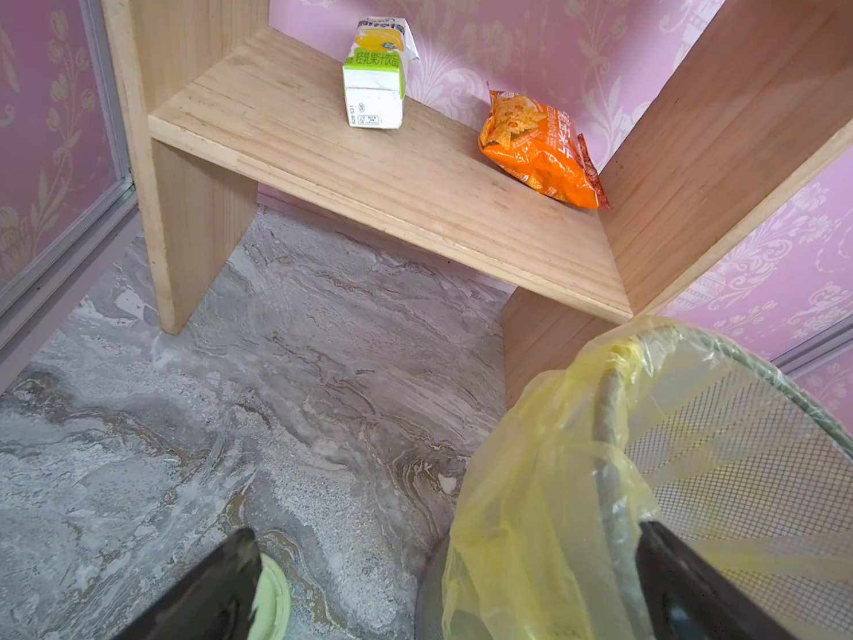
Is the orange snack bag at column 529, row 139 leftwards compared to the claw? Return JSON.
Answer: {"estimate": false}
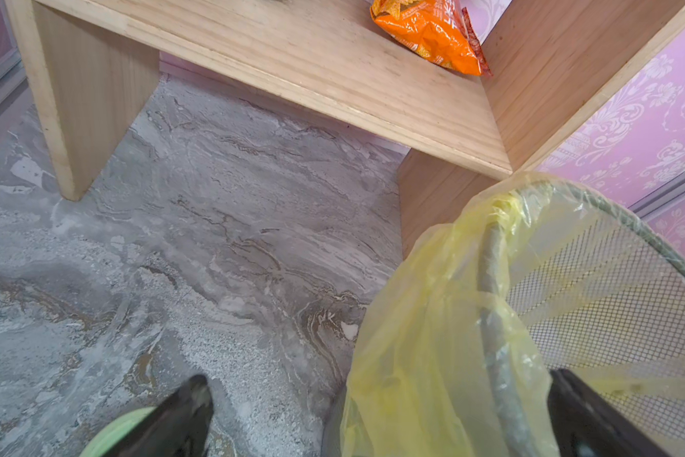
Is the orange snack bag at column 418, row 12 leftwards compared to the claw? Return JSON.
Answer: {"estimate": false}
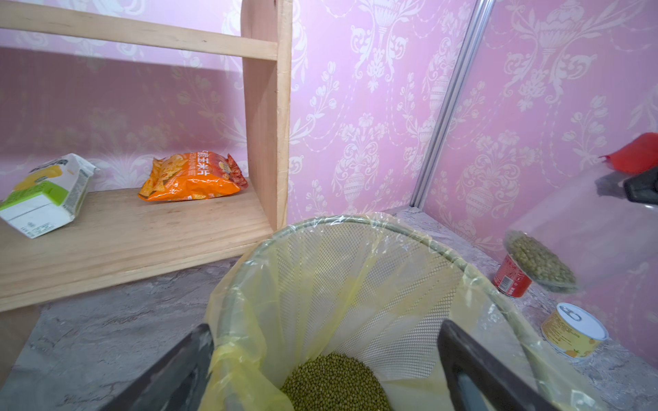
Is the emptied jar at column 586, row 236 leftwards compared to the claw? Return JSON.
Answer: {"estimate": false}
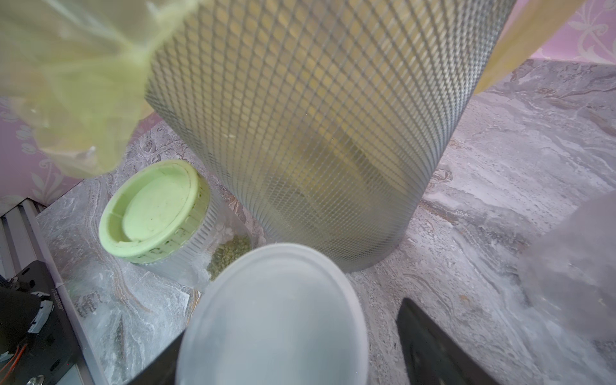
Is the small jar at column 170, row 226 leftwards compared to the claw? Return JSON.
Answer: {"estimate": true}
